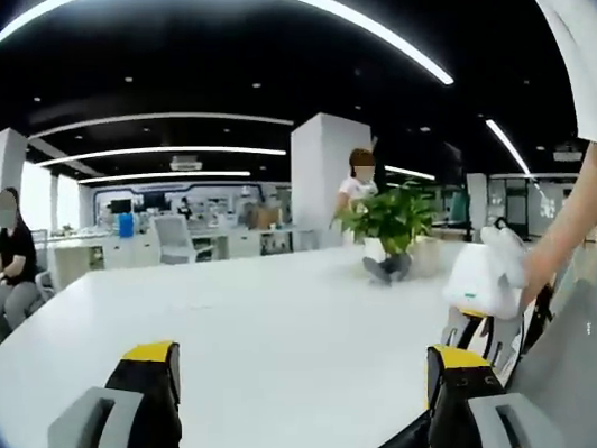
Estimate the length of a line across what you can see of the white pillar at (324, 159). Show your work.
Physical size ≈ 172.0 cm
Edge pixels: (304, 227), (338, 117)
Size in the image = √((338 − 304)² + (227 − 117)²) = 115 px
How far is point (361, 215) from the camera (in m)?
0.837
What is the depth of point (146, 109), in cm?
233.6
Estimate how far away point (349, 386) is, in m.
0.263
